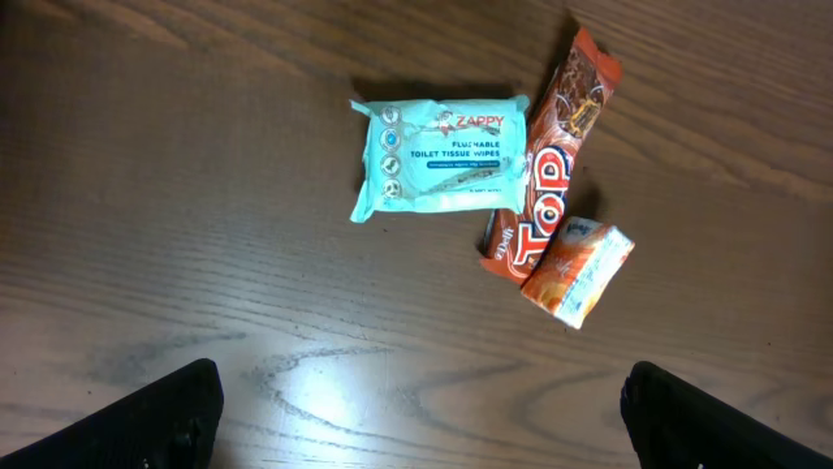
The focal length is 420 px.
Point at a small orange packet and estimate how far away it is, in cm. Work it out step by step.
Position in the image: (586, 255)
Edge pixels: (548, 310), (606, 224)
Size in the image = sqrt((606 - 548)^2 + (310 - 224)^2) = 104 px
True size: about 7.1 cm
Distance = focal length * true size / size in the image = 420 * 7.1 / 104 = 28.7 cm
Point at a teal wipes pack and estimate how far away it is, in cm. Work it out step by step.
Position in the image: (447, 145)
Edge pixels: (364, 161), (524, 155)
Size in the image = sqrt((524 - 364)^2 + (161 - 155)^2) = 160 px
True size: about 10.8 cm
Distance = focal length * true size / size in the image = 420 * 10.8 / 160 = 28.4 cm
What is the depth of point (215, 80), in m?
0.27
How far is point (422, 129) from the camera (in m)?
0.27
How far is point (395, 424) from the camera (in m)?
0.33
